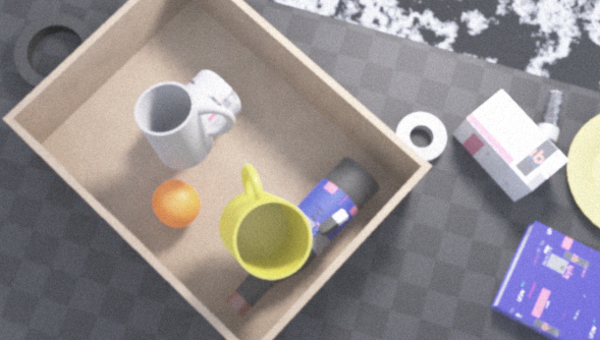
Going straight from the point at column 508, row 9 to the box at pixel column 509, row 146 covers 1.069 meters.
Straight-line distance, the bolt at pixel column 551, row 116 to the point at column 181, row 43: 0.494 meters.
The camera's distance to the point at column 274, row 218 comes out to 0.910 meters.
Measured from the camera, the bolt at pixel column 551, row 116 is 1.011 meters away.
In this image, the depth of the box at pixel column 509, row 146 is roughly 0.950 meters.
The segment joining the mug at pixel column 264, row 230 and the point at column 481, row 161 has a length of 0.304 meters.
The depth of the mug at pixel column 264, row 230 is 0.908 meters.
